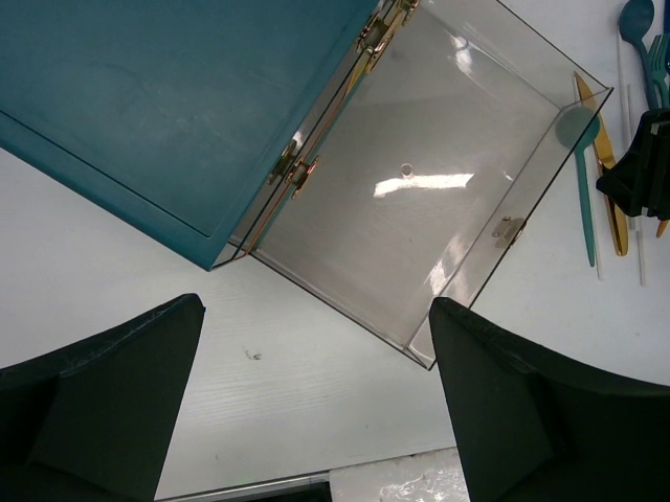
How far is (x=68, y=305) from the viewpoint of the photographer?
419 mm

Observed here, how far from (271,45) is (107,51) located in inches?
3.03

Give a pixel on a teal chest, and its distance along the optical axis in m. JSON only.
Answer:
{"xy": [178, 94], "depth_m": 0.193}

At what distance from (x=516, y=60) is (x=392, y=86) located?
0.472ft

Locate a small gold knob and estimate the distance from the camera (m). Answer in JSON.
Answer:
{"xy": [508, 225], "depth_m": 0.408}

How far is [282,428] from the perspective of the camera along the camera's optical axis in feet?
1.445

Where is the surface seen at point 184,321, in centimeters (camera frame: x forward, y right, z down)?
(13.4, -4.8, 2.1)

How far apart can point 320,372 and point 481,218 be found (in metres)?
0.244

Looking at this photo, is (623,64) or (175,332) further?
(623,64)

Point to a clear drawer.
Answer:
(419, 178)

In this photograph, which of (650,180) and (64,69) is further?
(650,180)

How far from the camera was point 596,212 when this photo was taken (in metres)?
0.461

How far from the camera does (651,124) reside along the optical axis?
0.353m

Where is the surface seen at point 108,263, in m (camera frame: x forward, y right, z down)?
(0.421, -0.231, 0.005)

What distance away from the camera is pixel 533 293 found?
0.458 meters

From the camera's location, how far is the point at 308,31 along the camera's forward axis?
198 mm

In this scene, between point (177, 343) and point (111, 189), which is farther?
point (111, 189)

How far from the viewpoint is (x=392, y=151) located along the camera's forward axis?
0.439m

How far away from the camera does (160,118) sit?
0.632 feet

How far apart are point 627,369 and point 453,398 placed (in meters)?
0.472
